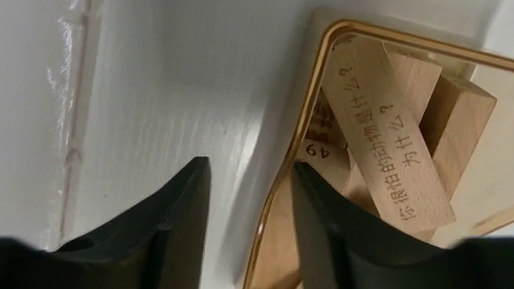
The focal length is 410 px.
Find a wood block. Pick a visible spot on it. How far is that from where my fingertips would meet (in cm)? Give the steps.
Where the fingertips would meet: at (246, 173), depth ≈ 14.9 cm
Wood block: at (385, 140), depth ≈ 14.4 cm
Forward = object depth − fingertip depth = 14.4 − 14.9 = -0.5 cm
Right of the fingertips ≈ 4.9 cm
Down from the fingertips ≈ -1.2 cm
Straight-line distance = √(forward² + right² + down²) = √((-0.5)² + 4.9² + (-1.2)²) = 5.1 cm
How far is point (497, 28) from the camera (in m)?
0.16
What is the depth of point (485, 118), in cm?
15.2
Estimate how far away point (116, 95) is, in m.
0.18
